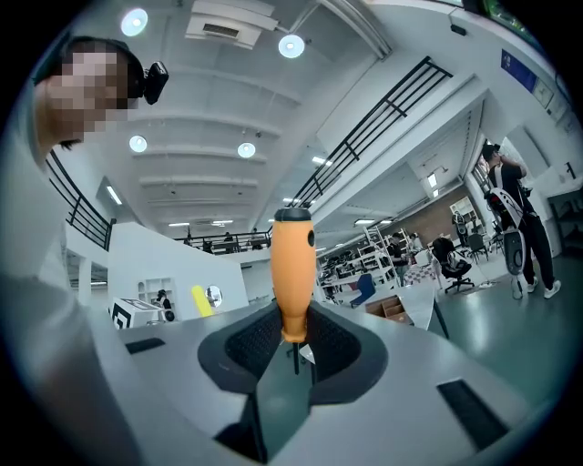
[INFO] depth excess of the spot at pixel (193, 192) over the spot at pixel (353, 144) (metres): 2.77
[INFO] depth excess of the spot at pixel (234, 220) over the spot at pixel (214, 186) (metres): 2.77
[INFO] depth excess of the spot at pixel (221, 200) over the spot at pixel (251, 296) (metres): 1.12
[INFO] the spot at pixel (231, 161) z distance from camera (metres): 5.11
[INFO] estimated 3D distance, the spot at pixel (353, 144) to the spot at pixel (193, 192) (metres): 6.70
